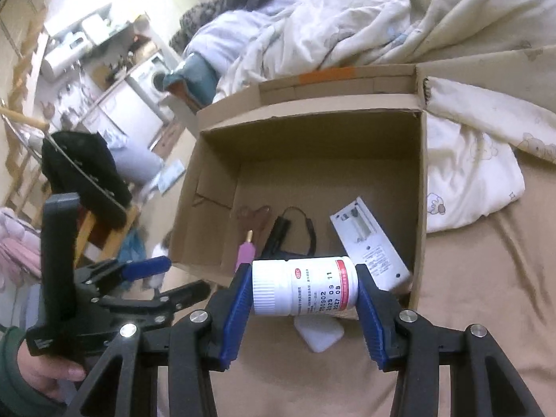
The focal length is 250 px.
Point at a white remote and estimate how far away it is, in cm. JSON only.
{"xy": [368, 243], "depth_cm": 24.1}
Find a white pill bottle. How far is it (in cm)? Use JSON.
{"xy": [304, 287], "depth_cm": 10.8}
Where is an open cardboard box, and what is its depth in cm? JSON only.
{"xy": [306, 139], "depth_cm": 29.1}
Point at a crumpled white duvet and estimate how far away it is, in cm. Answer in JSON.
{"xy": [446, 24], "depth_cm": 25.0}
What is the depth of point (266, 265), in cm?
11.4
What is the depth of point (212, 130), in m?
0.295
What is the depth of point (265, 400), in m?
0.220
